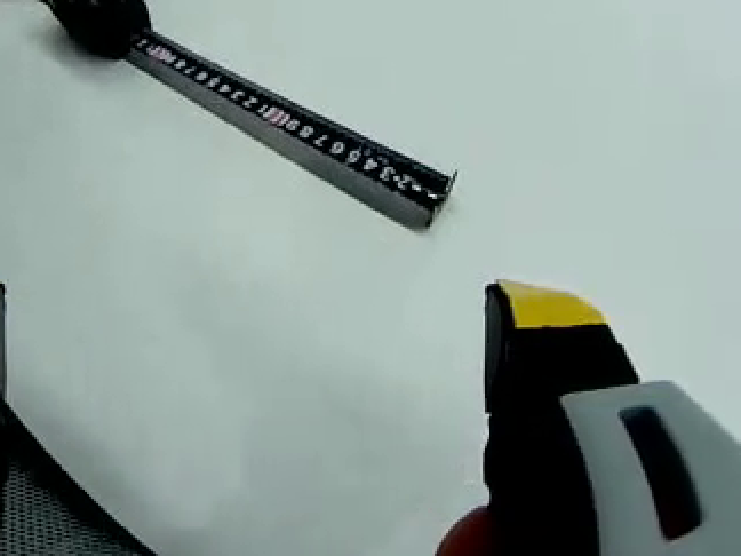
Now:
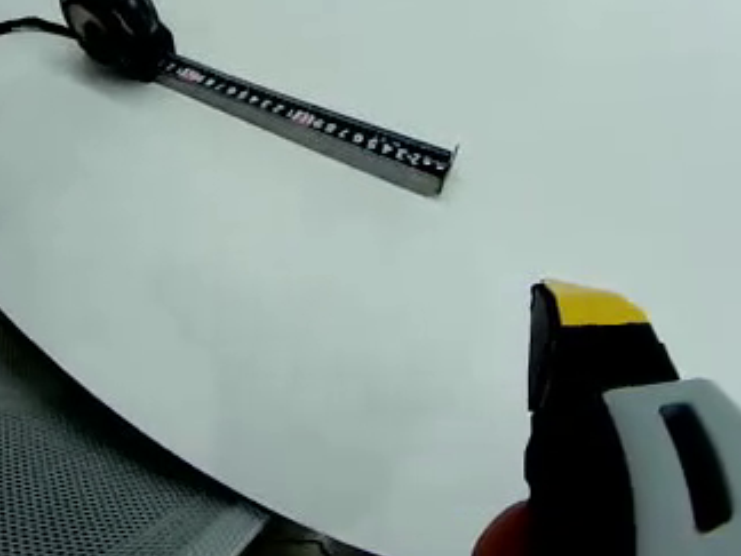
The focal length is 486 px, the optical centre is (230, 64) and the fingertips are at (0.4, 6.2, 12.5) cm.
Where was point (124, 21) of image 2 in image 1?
out of view
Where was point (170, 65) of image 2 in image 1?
[141, 41]
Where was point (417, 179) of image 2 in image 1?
[403, 206]
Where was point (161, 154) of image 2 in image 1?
[127, 144]
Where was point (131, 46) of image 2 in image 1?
[96, 18]
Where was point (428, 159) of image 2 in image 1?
[419, 183]
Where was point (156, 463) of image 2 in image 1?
[65, 495]
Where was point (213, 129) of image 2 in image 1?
[183, 120]
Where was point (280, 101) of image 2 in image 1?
[252, 93]
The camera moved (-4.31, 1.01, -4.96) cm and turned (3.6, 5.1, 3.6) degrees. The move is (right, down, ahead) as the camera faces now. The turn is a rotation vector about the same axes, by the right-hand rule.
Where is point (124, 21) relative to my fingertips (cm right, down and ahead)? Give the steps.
Same point in image 1: out of view, so can't triangulate
Depth by eye ≈ 35.6 cm
Right of the camera = (x - centre x) × depth / focal length = (124 - 230) × 35.6 / 486 = -7.8 cm
Down from the camera = (y - centre y) × depth / focal length = (21 - 64) × 35.6 / 486 = -3.1 cm
Offset = (right, down, depth) - fingertips = (-7.8, -3.1, 35.6) - (0.4, 6.2, 12.5) = (-8.2, -9.3, 23.1) cm
Between the fingers? no
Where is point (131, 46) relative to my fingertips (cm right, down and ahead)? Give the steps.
Same point in image 1: (96, 18)
Lens distortion: small
Without the rotation = (96, 18) rotated by (-3.6, -5.1, -3.6) degrees = (47, 58)
Shift in x = 47 - 131 = -84 px
Pixels from centre = 47 - 230 = -183 px
Depth = (focal length × move right - pixels from centre × move ahead) / shift = (486 × (-4.31) - (-183) × (-4.96)) / (-84) = (-2094.66 - 907.68) / (-84) = -3002.34 / (-84) = 35.7 cm
Right of the camera = (x - centre x) × depth / focal length = (131 - 230) × 35.7 / 486 = -7.3 cm
Down from the camera = (y - centre y) × depth / focal length = (46 - 64) × 35.7 / 486 = -1.3 cm
Offset = (right, down, depth) - fingertips = (-7.3, -1.3, 35.7) - (0.4, 6.2, 12.5) = (-7.7, -7.5, 23.2) cm
Between the fingers? no
